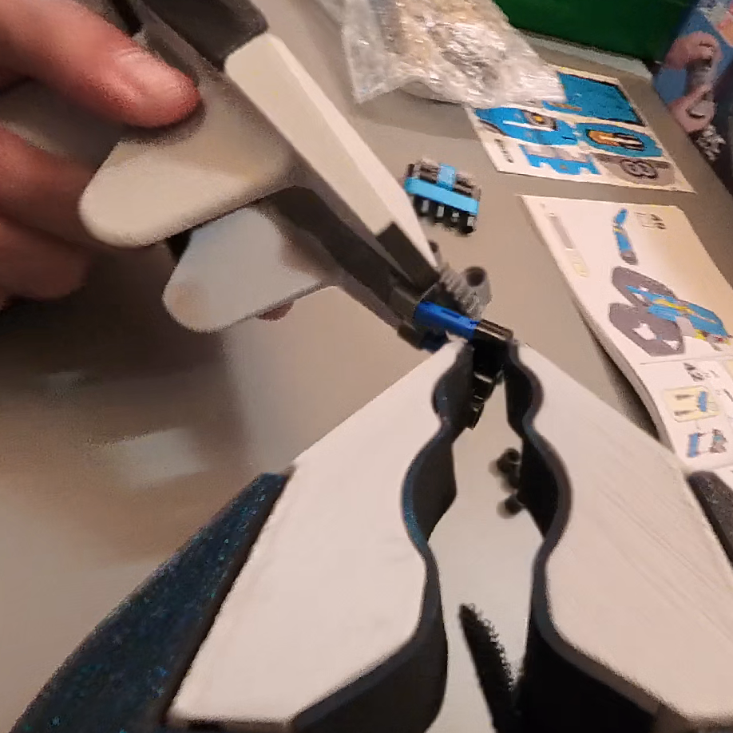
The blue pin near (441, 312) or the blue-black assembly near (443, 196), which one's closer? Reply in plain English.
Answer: The blue pin is closest.
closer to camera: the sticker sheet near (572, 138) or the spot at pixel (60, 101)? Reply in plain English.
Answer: It's the spot at pixel (60, 101).
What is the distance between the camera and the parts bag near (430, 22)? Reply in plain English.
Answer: I'd say 14.3 inches.
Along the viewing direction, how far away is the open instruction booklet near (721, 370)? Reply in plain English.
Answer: Approximately 12.0 inches.
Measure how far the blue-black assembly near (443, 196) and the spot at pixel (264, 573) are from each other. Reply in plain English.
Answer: 10.7 inches
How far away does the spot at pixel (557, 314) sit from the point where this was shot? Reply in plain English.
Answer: Depth: 12.4 inches.
